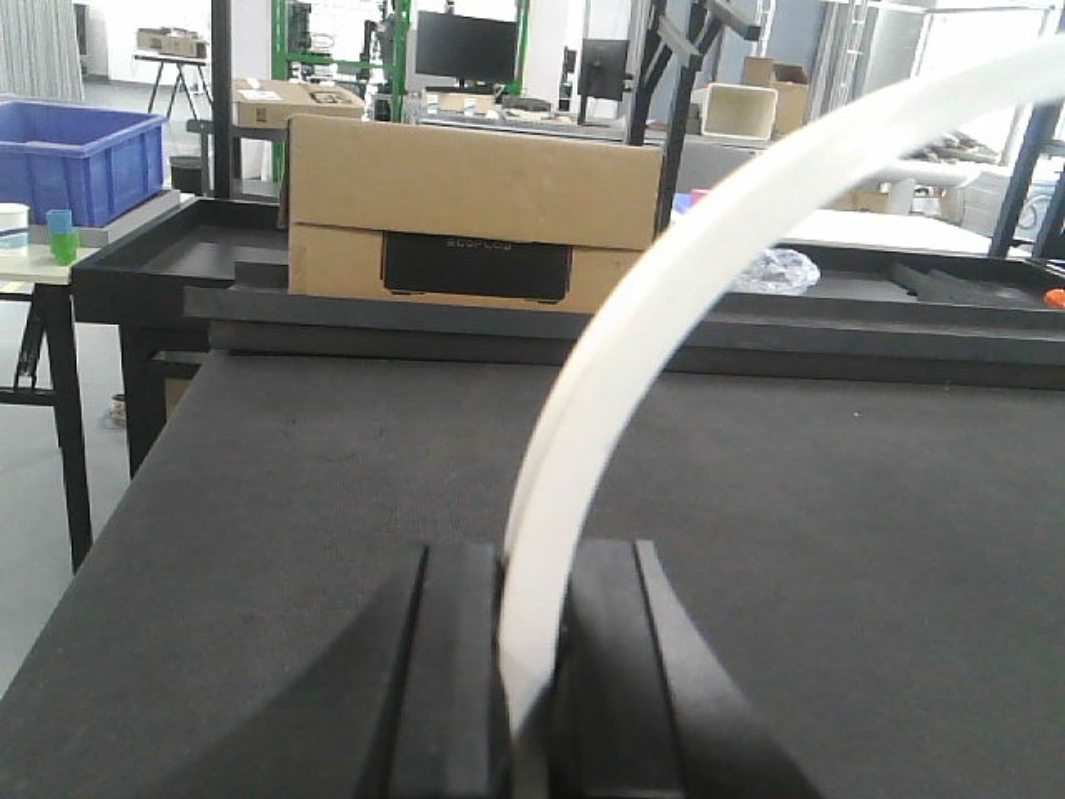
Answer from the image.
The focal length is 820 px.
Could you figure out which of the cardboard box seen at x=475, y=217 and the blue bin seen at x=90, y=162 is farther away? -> blue bin
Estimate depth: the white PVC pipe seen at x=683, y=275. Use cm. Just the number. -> 9.2
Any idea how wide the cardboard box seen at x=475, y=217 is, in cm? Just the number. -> 20.8
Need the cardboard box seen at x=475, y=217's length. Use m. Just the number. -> 0.442
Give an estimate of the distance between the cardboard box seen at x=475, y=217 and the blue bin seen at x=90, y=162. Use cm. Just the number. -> 82.7
